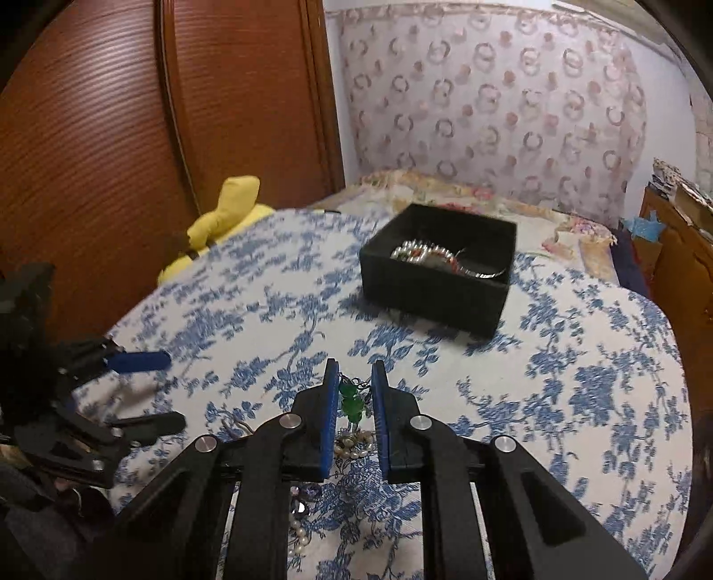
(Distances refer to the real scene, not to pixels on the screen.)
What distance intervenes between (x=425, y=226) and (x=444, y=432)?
28.0cm

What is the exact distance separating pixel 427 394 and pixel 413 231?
8.02 inches

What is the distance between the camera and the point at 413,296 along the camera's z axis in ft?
0.764

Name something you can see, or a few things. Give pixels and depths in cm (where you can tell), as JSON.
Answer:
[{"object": "green bead necklace", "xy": [352, 404]}, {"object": "box", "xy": [439, 286], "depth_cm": 21.0}, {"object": "brown slatted wardrobe", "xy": [134, 134]}]

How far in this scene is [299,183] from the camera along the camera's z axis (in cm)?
117.2

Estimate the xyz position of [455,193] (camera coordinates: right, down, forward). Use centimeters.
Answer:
(49.3, -52.8, 122.0)

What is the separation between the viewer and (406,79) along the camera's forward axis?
151.1 centimetres

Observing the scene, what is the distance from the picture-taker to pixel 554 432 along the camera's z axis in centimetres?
14.2

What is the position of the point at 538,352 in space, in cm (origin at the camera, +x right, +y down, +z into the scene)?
(15.8, 4.4, 19.5)

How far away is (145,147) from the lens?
554mm

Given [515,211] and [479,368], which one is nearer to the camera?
[479,368]

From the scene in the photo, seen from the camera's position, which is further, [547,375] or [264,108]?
[264,108]

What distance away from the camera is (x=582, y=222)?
0.938m

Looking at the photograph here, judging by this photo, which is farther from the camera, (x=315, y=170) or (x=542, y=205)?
(x=542, y=205)

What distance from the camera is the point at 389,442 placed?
0.074 metres

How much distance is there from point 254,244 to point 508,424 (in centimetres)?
39.9

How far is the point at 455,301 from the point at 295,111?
119.3 centimetres

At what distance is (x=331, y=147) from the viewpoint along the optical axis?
132.0cm
